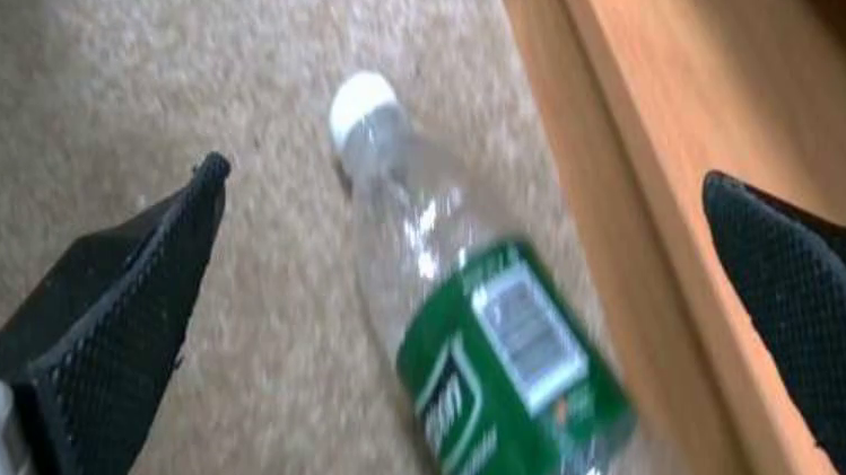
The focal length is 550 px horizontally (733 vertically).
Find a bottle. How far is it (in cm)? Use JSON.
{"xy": [523, 412], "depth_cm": 15.0}
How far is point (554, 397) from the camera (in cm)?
15.0
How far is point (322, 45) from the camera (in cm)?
29.3
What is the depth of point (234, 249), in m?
0.21
